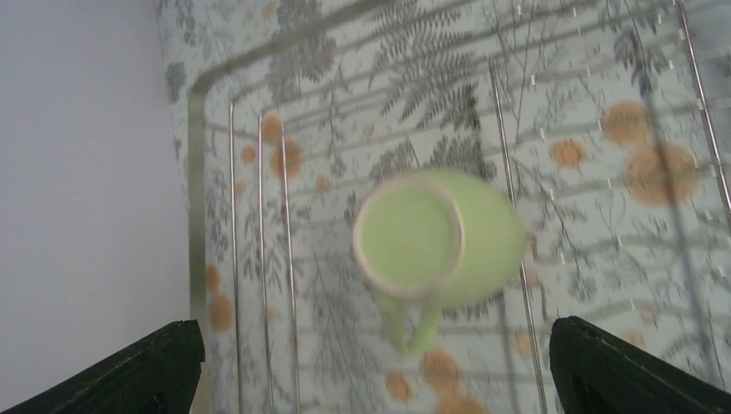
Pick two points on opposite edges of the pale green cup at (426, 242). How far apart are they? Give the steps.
True size: about 7.4 cm
Opposite edges: (379, 184), (475, 302)
Size in the image = sqrt((475 - 379)^2 + (302 - 184)^2) = 152 px
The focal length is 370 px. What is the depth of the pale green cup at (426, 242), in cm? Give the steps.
Distance = focal length * true size / size in the image = 370 * 7.4 / 152 = 18.0 cm
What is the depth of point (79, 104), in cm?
38.0
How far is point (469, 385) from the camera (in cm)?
27.6
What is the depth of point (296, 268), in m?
0.36
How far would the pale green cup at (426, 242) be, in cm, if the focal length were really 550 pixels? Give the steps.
Distance = focal length * true size / size in the image = 550 * 7.4 / 152 = 26.8 cm
